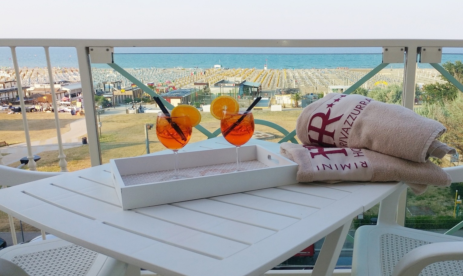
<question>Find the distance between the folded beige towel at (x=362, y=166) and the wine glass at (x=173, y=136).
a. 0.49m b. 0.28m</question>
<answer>a.</answer>
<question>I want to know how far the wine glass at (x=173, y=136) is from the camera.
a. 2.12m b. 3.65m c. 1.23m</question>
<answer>c.</answer>
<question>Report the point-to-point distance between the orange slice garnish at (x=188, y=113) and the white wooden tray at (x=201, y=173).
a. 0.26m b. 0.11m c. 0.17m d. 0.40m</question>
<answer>c.</answer>
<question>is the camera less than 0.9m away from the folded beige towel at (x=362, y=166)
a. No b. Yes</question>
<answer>a.</answer>
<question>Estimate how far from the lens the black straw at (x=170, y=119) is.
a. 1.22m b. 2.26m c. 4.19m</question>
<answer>a.</answer>
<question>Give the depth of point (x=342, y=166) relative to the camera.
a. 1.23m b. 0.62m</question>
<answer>a.</answer>
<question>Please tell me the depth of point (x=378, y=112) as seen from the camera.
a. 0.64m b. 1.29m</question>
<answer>b.</answer>
